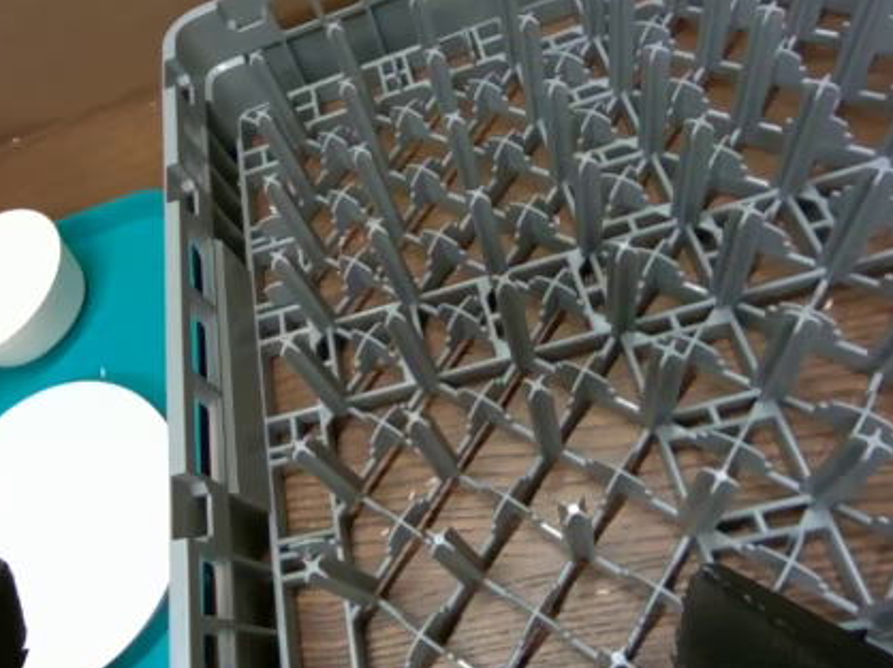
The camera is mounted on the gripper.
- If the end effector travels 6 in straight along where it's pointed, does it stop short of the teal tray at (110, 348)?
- yes
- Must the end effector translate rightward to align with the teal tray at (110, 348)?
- no
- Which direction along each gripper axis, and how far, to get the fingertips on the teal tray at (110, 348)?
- left: 6.7 in; down: 5.3 in; forward: 14.5 in
